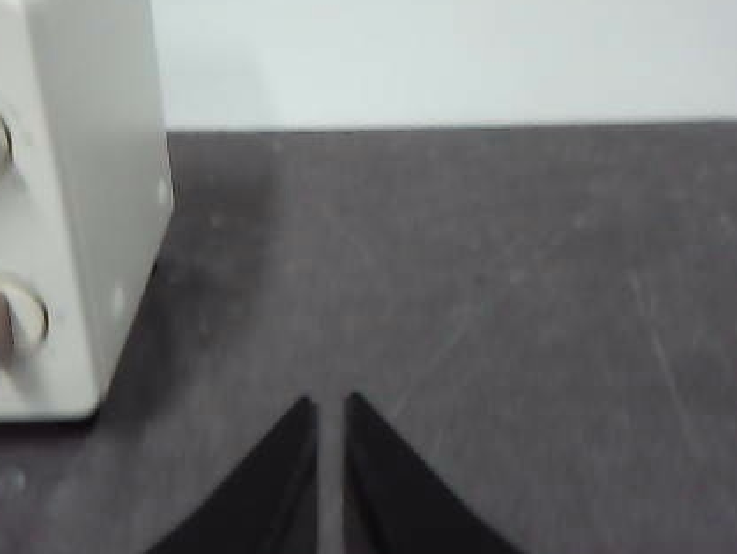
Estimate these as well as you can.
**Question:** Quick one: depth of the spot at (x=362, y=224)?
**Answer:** Estimated at 55.6 cm.

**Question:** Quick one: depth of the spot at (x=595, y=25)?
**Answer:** Estimated at 70.7 cm.

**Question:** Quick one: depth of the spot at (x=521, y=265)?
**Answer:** Estimated at 51.0 cm.

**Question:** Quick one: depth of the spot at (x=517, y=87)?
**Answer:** Estimated at 73.3 cm.

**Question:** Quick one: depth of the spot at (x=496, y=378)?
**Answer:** Estimated at 40.8 cm.

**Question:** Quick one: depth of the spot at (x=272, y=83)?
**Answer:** Estimated at 71.0 cm.

